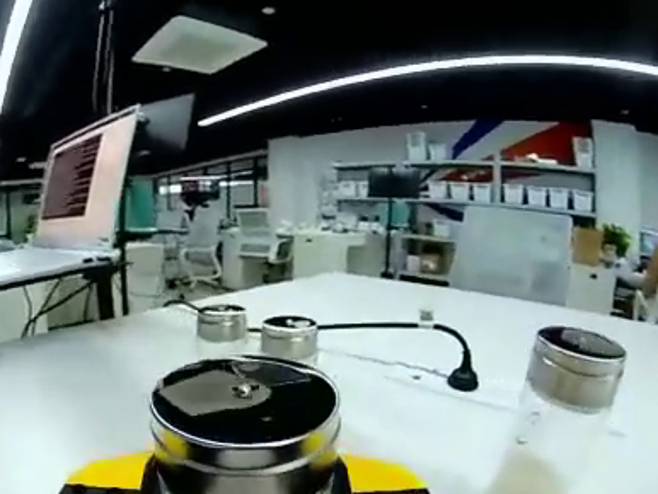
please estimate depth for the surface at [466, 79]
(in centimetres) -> About 422.6 centimetres from the camera.
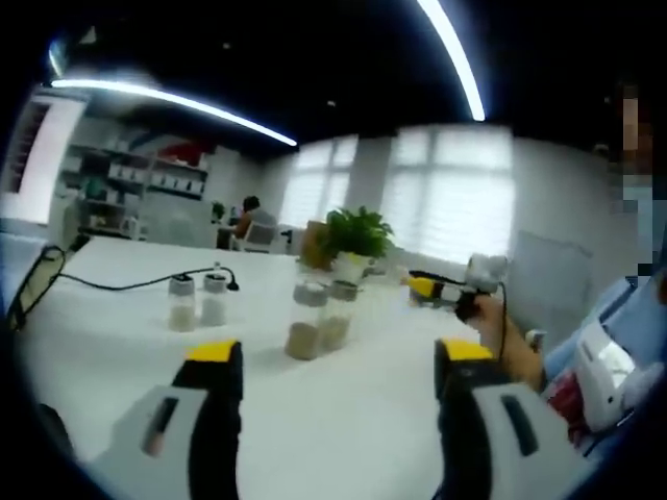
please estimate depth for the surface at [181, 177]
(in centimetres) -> About 375.8 centimetres from the camera.
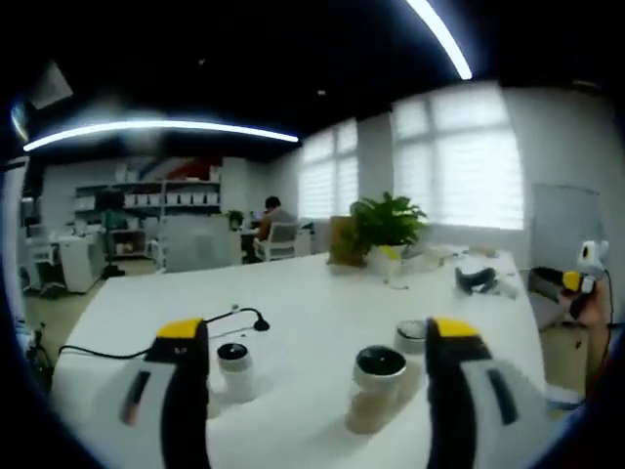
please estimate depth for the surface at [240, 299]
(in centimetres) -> About 58.0 centimetres from the camera.
